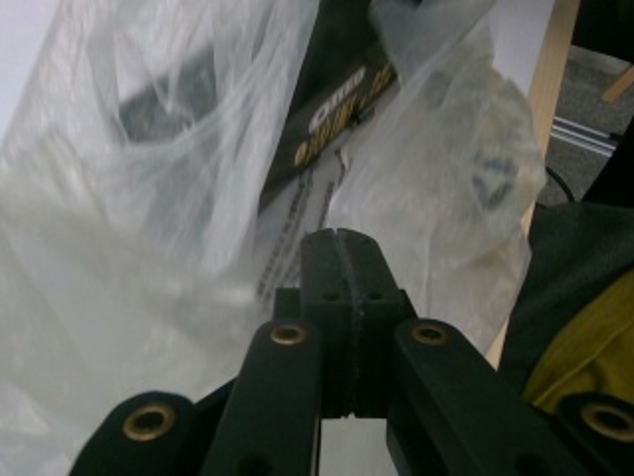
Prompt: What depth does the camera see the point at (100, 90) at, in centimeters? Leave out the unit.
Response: 21.2

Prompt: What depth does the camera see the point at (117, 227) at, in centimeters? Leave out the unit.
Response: 17.5

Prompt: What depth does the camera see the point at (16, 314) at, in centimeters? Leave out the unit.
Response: 16.3

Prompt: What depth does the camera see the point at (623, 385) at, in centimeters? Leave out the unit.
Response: 25.1

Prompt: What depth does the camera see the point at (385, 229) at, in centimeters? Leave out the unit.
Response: 19.0

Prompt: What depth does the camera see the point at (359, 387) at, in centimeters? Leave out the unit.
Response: 8.1

